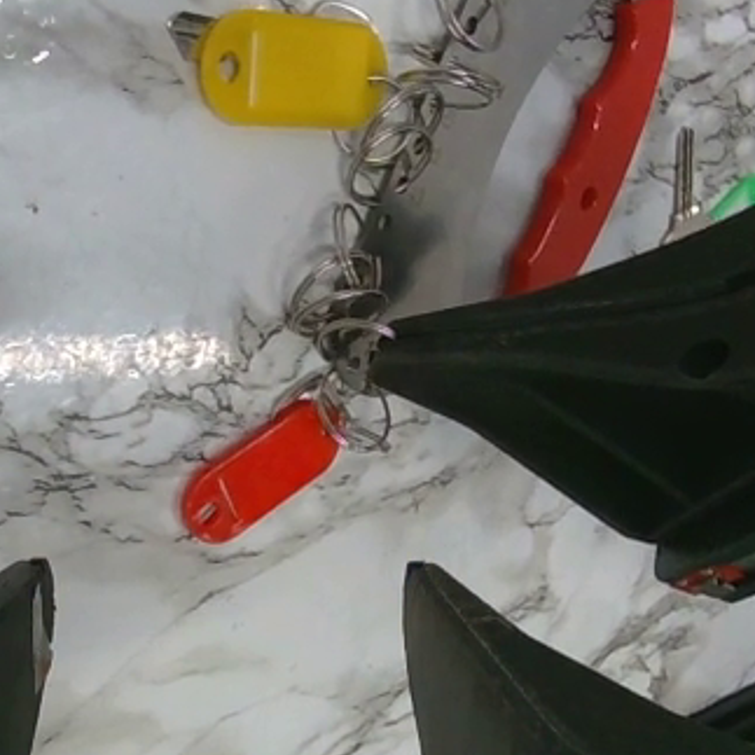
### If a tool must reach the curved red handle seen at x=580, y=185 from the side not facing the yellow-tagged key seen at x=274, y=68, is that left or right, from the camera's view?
Right

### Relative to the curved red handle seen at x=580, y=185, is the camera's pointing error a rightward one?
No

